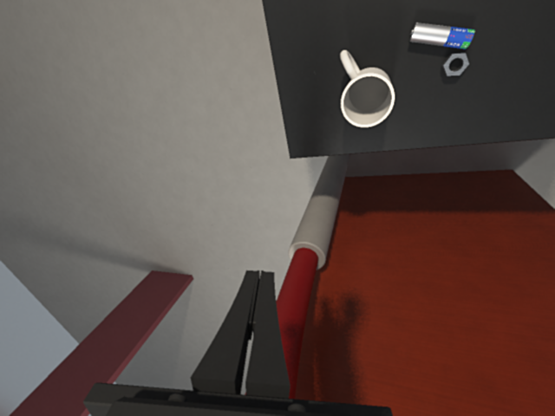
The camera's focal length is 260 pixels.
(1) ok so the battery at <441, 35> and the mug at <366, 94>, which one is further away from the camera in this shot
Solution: mug
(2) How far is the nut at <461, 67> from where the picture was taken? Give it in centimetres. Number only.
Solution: 34.2
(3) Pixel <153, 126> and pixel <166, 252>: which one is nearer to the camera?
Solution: pixel <153, 126>
